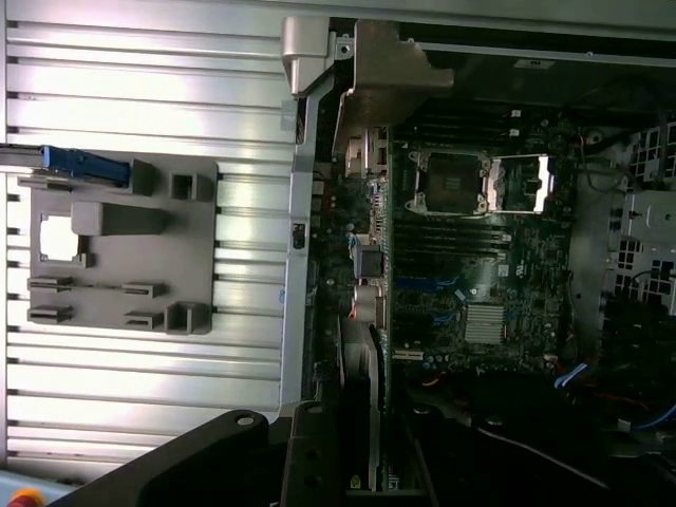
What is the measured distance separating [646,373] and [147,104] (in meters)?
0.615

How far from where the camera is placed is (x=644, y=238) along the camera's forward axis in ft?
1.303

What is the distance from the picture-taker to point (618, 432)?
1.357ft

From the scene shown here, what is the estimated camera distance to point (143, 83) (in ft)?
1.587

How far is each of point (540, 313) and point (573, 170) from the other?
0.553 feet

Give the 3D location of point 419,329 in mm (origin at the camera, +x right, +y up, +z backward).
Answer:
(97, -82, -485)

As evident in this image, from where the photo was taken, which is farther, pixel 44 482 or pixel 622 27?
pixel 44 482

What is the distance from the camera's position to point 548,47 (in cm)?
31.8

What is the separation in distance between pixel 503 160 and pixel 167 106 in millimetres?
392

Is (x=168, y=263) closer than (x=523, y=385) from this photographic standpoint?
No

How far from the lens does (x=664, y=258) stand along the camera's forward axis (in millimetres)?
418

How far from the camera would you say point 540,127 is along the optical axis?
0.467m

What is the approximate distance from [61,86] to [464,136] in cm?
47.3

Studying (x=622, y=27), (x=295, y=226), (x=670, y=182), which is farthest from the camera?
(x=622, y=27)

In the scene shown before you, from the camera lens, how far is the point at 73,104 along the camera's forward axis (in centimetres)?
48.7

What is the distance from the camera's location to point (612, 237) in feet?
1.603

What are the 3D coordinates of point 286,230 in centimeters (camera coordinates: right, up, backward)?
(-5.9, 3.3, -49.5)

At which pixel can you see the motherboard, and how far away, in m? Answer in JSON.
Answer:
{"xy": [475, 264], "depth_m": 0.478}
